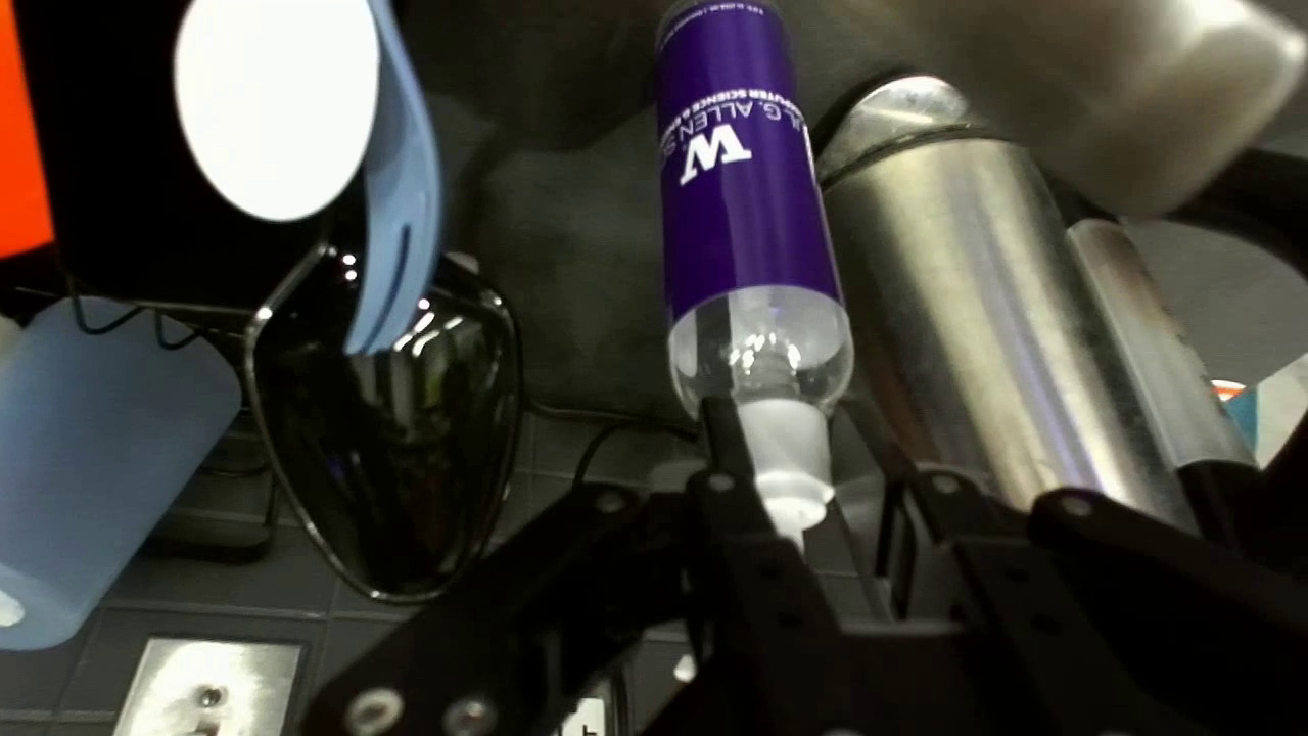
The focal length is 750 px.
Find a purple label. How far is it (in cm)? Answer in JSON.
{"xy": [741, 153], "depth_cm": 19.7}
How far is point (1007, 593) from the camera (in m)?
0.092
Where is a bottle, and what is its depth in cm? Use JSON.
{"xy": [755, 235], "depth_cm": 18.4}
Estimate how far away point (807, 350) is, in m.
0.175
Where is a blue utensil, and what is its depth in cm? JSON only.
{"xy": [399, 235], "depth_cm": 14.0}
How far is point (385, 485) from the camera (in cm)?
15.2
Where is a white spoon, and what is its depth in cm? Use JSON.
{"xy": [275, 101], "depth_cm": 12.9}
